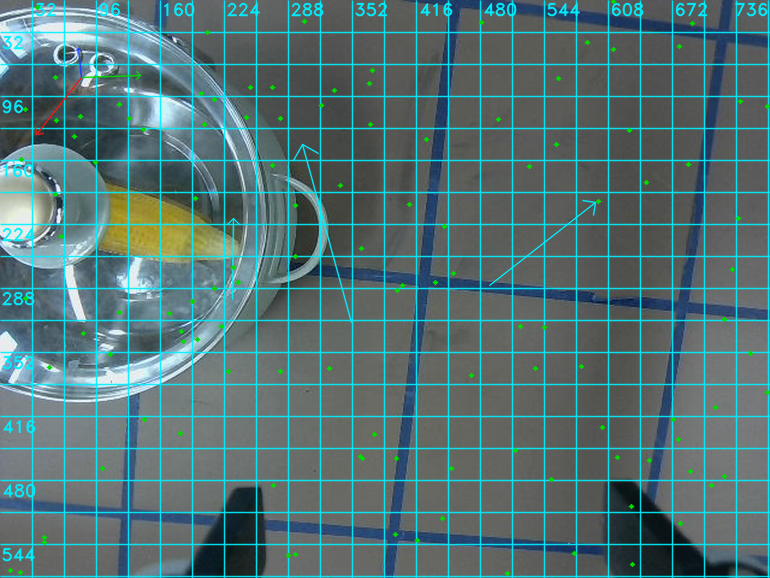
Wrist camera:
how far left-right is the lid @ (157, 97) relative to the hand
left: 17.4 cm
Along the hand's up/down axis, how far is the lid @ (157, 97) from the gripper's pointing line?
up: 17.0 cm
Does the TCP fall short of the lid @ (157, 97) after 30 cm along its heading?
nope
